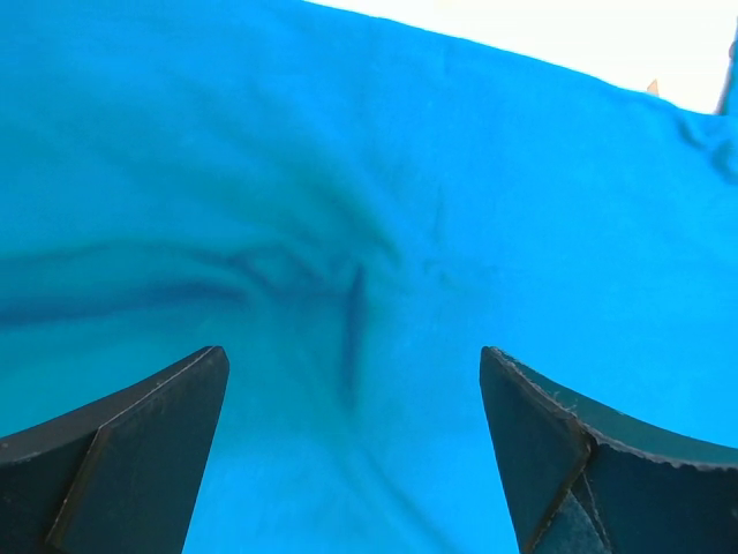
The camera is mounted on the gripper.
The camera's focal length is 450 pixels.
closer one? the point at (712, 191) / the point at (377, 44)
point at (377, 44)
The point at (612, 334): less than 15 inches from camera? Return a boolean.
true
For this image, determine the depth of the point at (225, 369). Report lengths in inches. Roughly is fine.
6
